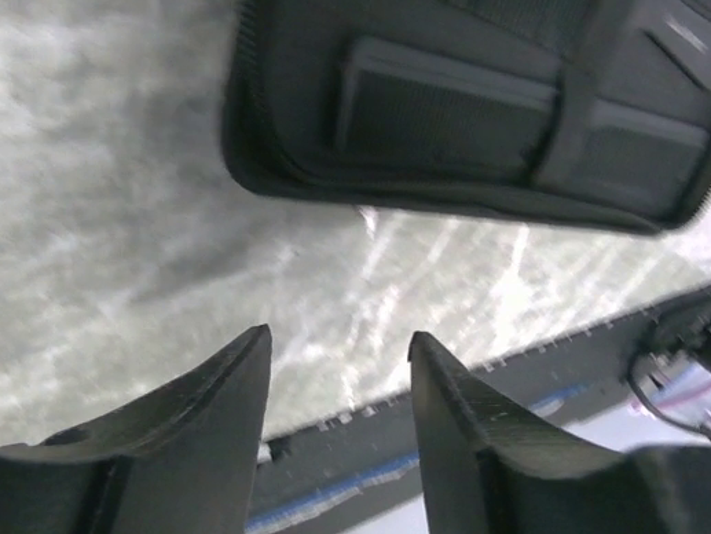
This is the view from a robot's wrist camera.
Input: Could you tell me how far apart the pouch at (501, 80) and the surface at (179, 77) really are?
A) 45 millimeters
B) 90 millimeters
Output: B) 90 millimeters
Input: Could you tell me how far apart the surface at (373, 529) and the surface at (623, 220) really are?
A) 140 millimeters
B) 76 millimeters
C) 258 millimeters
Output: C) 258 millimeters
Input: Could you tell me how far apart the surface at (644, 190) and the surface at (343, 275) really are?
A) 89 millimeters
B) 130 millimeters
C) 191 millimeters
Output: B) 130 millimeters
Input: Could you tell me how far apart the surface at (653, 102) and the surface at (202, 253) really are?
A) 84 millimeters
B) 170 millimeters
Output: B) 170 millimeters
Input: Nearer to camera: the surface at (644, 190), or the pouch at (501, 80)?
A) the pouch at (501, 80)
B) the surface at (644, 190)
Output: A) the pouch at (501, 80)
